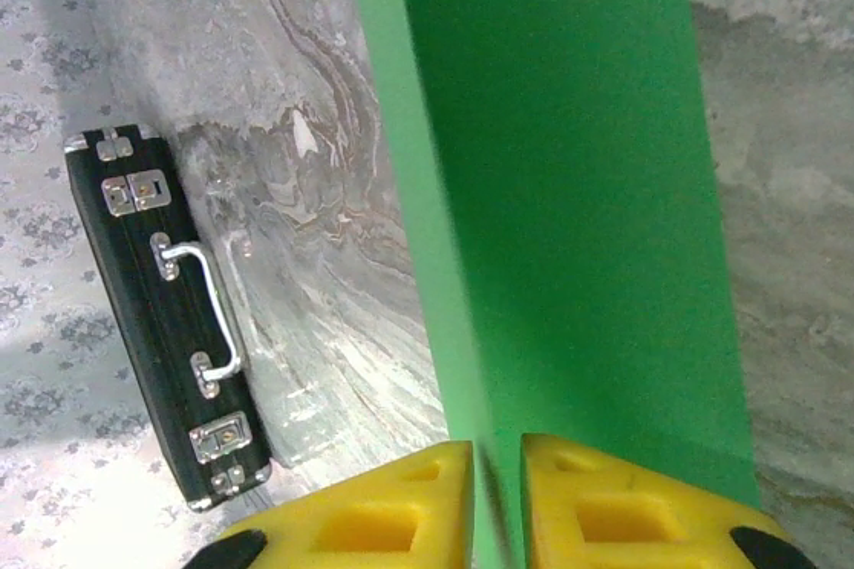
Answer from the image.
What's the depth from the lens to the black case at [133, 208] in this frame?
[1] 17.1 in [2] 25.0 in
[1] 17.1 in
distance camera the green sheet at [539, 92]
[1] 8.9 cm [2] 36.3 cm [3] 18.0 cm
[1] 8.9 cm
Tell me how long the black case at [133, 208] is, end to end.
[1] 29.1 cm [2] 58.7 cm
[1] 29.1 cm
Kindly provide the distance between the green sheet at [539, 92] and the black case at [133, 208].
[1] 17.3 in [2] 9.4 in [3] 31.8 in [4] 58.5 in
[1] 17.3 in
